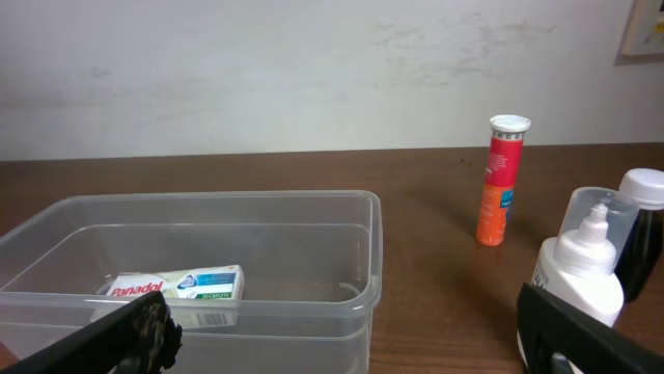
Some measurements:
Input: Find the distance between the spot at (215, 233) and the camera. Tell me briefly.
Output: Depth: 0.332 meters.
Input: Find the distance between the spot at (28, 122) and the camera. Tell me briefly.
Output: Depth: 0.694 meters.
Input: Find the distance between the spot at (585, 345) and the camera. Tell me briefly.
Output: Depth: 0.064 meters.
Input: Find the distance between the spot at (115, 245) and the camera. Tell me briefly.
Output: Depth: 0.359 meters.
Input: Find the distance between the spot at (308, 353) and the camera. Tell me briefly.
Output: Depth: 0.220 meters.
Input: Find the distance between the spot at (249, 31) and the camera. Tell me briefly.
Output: Depth: 0.564 meters.
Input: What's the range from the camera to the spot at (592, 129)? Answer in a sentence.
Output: The spot at (592, 129) sits about 0.585 meters away.
